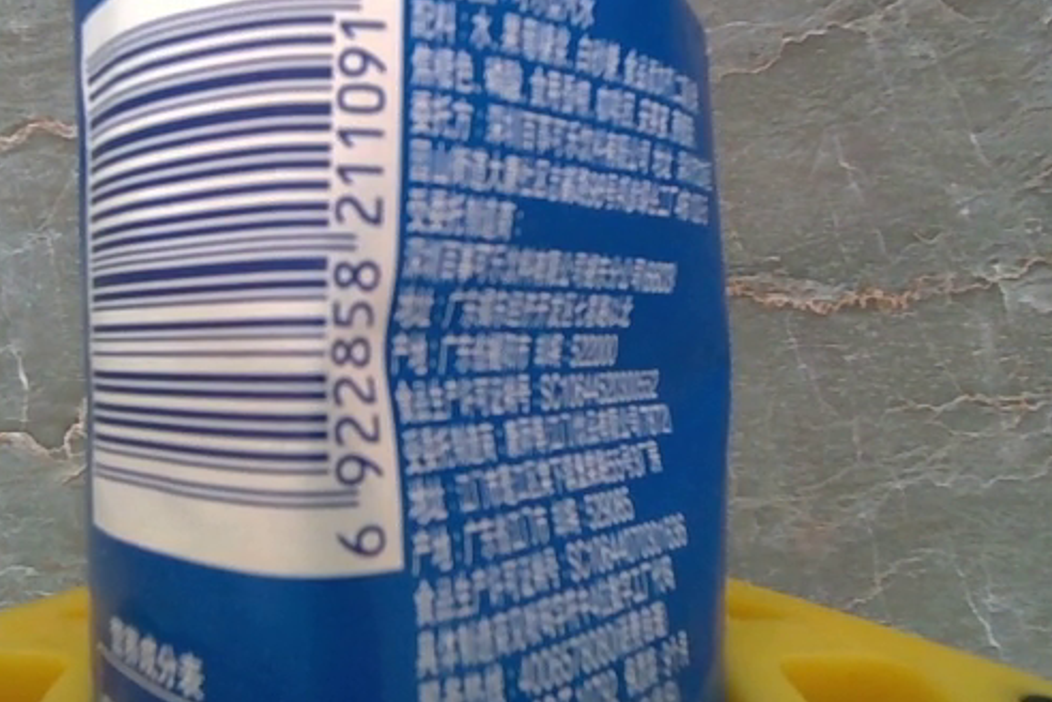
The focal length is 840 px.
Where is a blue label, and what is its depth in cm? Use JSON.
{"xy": [403, 319], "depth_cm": 5.1}
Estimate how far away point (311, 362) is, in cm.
5.0
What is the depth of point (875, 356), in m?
0.112
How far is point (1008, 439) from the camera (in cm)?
11.1
